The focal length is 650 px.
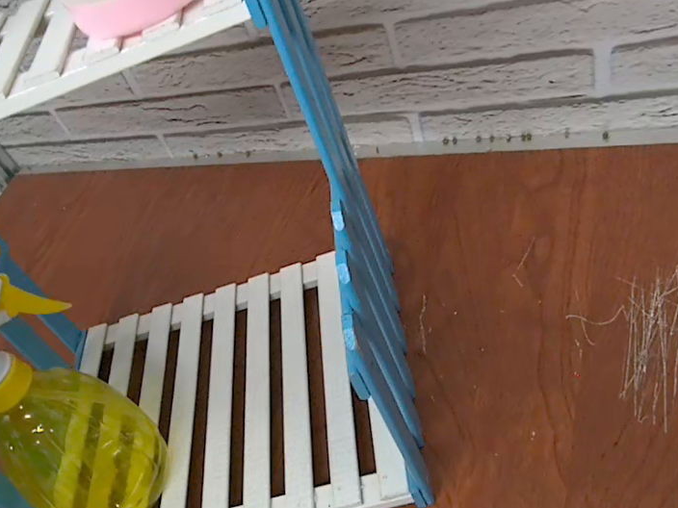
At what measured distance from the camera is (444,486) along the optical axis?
0.419 meters

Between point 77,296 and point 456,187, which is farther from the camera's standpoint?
point 77,296

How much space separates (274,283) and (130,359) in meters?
0.140

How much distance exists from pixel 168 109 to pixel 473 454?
1.664 ft

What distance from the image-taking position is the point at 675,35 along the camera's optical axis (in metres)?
0.513

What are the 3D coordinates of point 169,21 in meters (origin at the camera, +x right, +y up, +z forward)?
(-0.080, 0.102, 0.309)

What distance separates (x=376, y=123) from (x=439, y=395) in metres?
0.302

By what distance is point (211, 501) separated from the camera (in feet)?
1.460

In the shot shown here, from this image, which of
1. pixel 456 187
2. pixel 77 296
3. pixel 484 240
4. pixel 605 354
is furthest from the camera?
pixel 77 296

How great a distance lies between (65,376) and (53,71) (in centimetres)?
18.5

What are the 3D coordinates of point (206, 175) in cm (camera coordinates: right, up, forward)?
(-15.1, 8.1, 73.5)

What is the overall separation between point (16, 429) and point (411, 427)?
0.245 m

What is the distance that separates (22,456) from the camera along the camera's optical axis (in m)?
0.395

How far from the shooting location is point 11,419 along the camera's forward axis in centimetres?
38.6

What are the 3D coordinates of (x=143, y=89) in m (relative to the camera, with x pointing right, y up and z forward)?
(-0.221, 0.170, 0.732)

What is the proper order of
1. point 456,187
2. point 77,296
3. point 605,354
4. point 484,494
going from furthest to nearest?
point 77,296 → point 456,187 → point 605,354 → point 484,494

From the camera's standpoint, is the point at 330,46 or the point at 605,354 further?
the point at 330,46

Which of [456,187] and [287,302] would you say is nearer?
[287,302]

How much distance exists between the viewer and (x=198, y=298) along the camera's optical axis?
0.582 metres

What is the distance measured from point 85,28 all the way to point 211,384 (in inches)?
11.08

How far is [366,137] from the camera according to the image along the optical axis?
0.685 metres

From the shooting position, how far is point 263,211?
2.176 ft

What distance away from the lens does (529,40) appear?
0.553 m
